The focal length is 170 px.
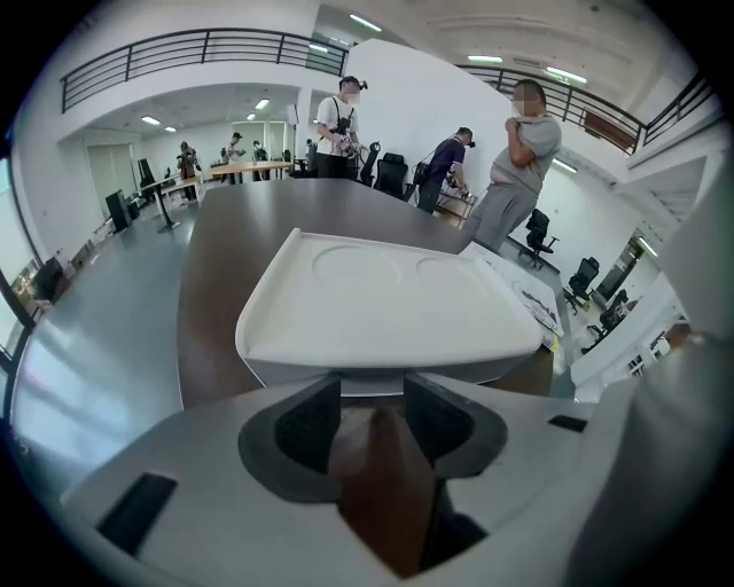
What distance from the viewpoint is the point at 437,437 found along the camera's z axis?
62 millimetres

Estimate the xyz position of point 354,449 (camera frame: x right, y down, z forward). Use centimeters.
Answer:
(-1.2, 12.1, 10.4)

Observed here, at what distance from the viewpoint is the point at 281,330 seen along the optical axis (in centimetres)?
9.6

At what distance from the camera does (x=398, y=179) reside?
99.97 inches

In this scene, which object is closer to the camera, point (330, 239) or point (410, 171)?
point (330, 239)

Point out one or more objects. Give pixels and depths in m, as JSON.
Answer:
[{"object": "box", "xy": [390, 298], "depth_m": 0.136}]

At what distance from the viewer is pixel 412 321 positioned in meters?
0.123

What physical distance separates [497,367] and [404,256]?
15.0cm

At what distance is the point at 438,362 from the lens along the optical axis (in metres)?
0.105

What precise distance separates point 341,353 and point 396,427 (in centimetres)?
9.0

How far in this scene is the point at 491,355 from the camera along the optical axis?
0.113 m

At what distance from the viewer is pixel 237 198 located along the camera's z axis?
46.6 cm

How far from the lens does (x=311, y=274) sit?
137mm

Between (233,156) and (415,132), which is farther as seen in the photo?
(233,156)

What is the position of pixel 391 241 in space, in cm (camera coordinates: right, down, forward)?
(4.8, -11.2, 37.7)

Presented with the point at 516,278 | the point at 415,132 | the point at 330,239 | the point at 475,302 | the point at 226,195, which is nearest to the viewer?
the point at 475,302

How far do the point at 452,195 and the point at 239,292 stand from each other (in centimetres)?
269.3

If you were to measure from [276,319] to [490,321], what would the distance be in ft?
0.562
